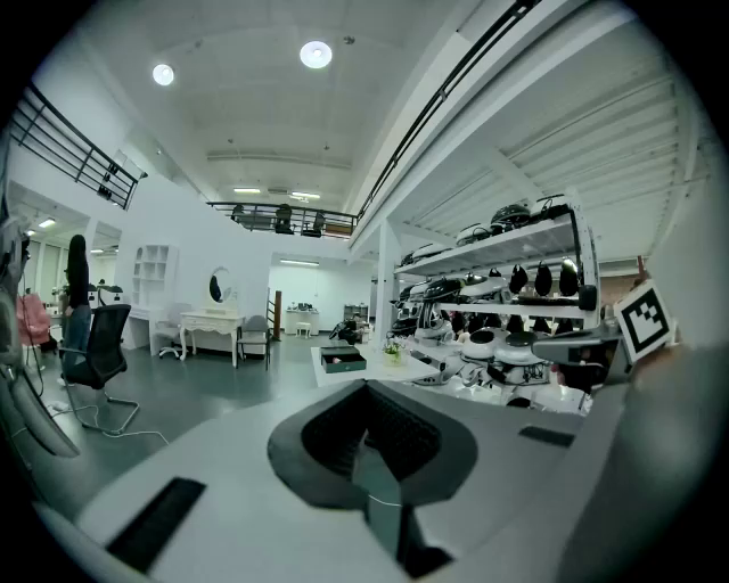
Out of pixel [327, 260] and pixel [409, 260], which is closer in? pixel [409, 260]
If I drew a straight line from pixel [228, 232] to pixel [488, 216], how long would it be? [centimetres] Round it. ~443cm
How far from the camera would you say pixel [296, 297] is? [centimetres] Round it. ~535cm
